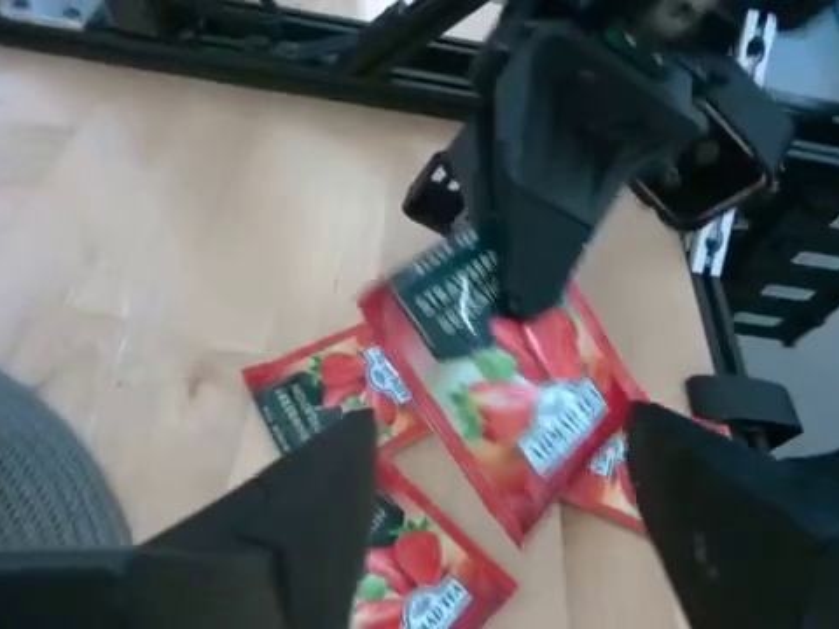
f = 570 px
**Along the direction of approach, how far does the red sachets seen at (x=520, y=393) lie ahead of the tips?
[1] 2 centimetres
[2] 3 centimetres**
[2]

